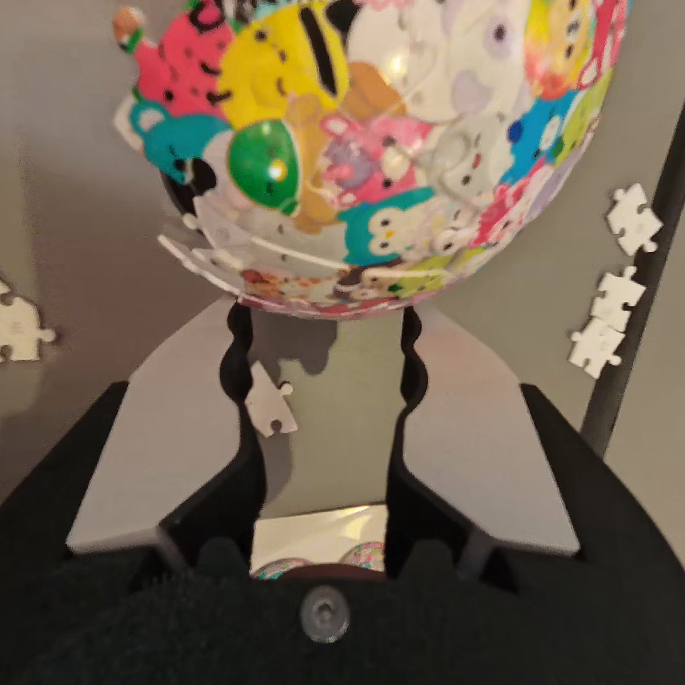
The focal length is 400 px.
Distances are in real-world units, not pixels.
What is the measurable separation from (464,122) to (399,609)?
0.211ft

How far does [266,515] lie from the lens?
8.44 inches

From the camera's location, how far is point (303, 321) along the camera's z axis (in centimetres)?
19.8

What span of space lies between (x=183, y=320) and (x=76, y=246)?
0.173 ft

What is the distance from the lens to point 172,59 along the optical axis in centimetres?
5.1

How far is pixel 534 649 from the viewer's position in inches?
1.90

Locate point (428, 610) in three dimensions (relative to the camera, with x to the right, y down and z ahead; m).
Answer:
(0.010, 0.033, 0.051)

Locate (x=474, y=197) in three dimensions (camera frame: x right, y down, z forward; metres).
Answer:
(0.021, -0.023, 0.065)

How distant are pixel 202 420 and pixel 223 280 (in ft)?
0.094

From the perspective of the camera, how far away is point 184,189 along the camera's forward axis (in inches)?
2.53

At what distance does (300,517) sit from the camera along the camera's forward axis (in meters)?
0.219

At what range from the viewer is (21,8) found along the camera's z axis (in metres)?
0.145

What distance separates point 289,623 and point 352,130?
0.206ft

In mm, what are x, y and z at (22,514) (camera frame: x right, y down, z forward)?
(-51, 27, 62)

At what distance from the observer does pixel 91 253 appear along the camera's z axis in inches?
6.61

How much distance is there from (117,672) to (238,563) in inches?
0.68

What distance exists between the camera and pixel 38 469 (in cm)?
6.9
